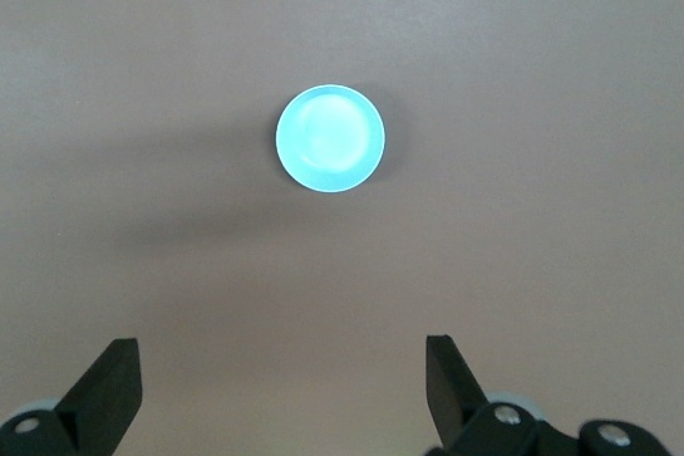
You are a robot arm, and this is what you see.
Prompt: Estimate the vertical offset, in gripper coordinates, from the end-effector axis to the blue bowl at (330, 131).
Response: up: 0.055 m

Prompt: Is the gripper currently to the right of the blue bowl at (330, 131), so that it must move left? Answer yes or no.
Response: no

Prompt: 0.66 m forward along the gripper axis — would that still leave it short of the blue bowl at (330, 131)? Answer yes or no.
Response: no

